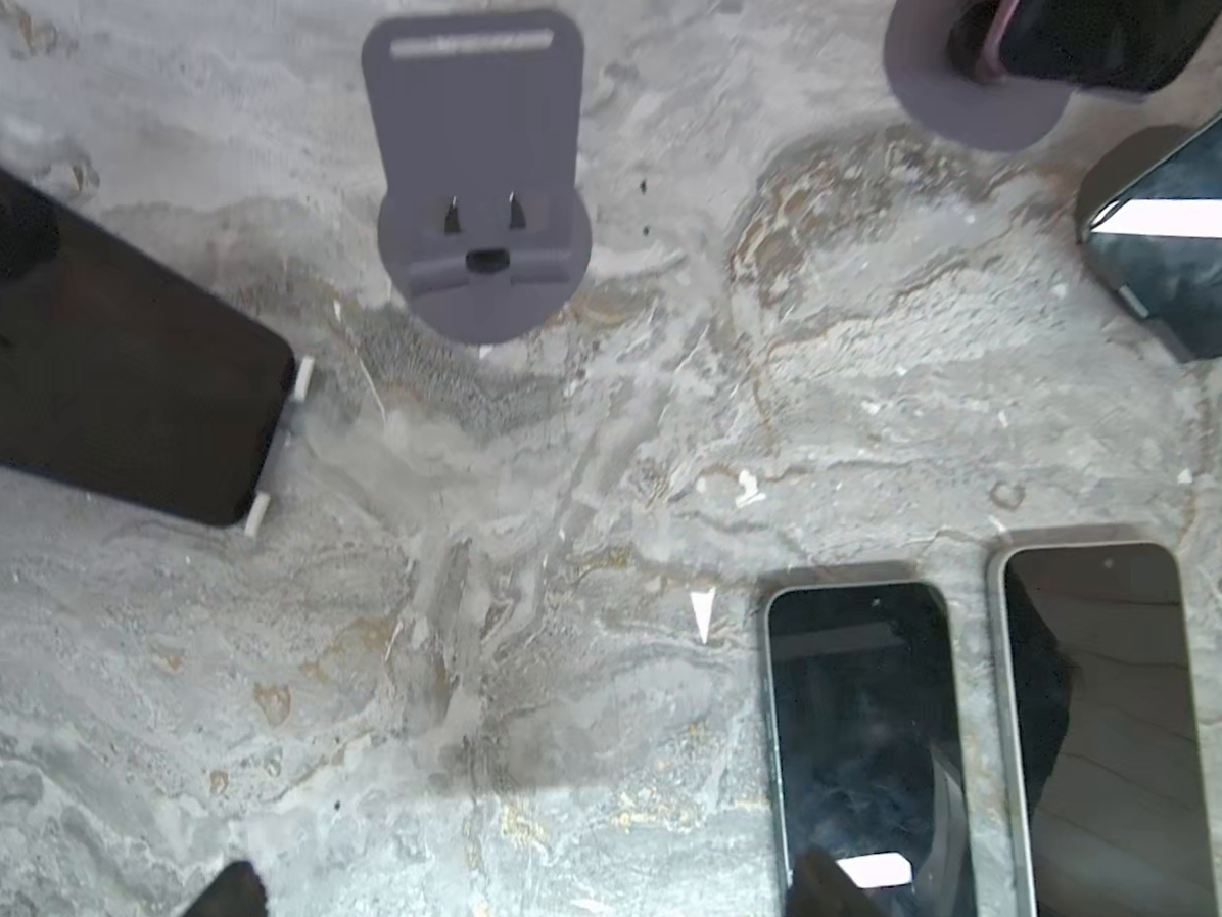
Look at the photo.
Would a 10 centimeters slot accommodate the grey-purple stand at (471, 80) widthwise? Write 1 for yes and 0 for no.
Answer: 1
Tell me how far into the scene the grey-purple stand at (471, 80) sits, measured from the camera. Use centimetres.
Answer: Approx. 18.2 centimeters
